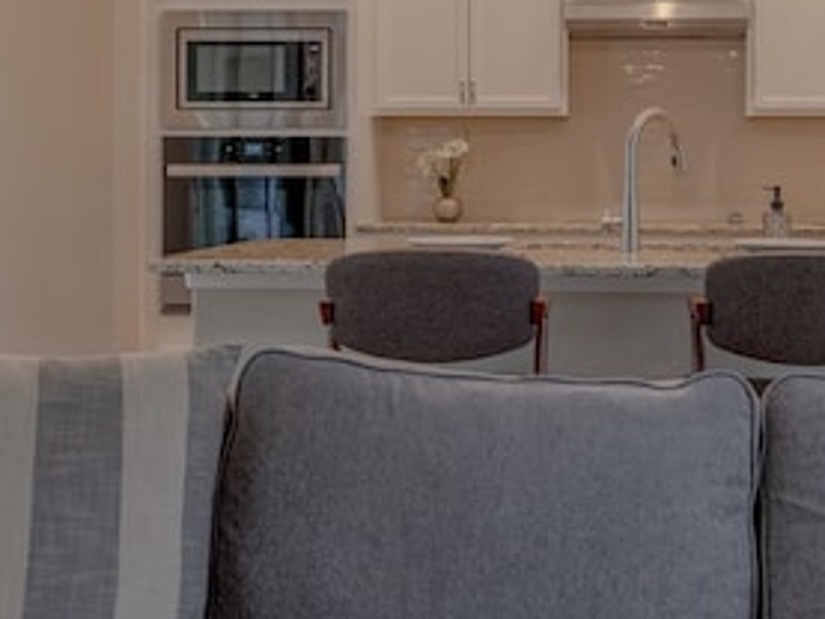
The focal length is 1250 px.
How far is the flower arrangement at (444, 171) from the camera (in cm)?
513.7
